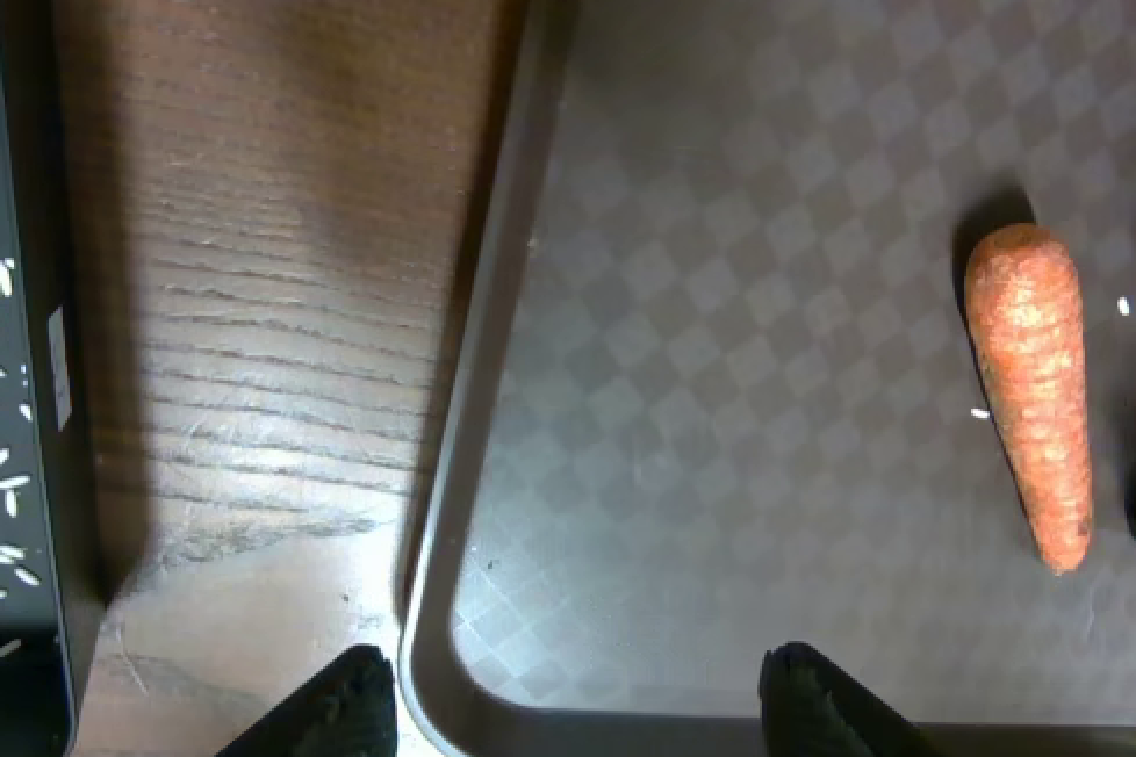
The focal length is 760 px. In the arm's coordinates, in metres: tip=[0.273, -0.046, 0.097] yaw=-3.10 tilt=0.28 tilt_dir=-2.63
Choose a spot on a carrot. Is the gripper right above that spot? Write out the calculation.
Carrot: pixel (1023, 300)
Where the gripper would land: (466, 424)
Offset right in the picture ~ 0.138 m
Offset up in the picture ~ 0.031 m
Picture right, in the arm's axes = (cos(yaw), sin(yaw)) = (cos(-3.10), sin(-3.10)) = (-0.999, -0.042)
Picture up, in the arm's axes = (-sin(yaw), cos(yaw)) = (0.042, -0.999)
Move = offset right * picture right + offset up * picture up = 0.138 * (-0.999, -0.042) + 0.031 * (0.042, -0.999) = (-0.137, -0.037) m
Goal = tip + move = (0.273, -0.046) + (-0.137, -0.037) = (0.136, -0.083) m
Length of the move = sqrt((-0.137)**2 + (-0.037)**2) = 0.142 m
Lined up (within 0.02 m)? 0.142 >= 0.02, so no
